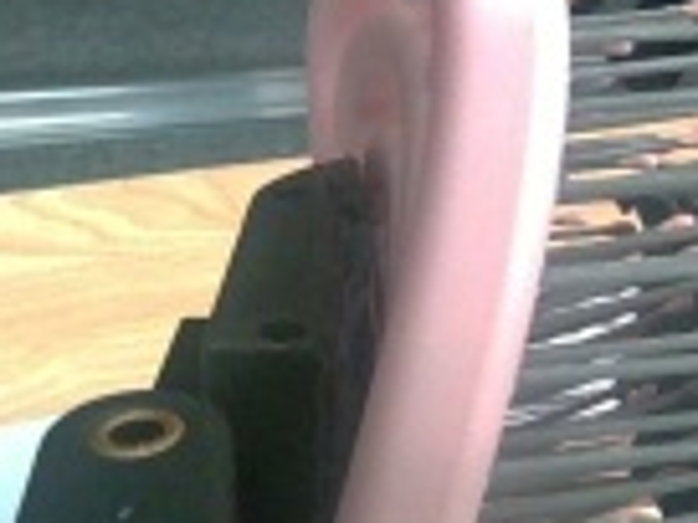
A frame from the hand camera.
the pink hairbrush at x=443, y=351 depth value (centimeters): 6
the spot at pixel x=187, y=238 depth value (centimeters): 38
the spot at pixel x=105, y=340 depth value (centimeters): 35
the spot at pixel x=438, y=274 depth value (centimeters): 6
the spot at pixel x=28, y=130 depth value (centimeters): 122
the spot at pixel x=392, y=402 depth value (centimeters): 6
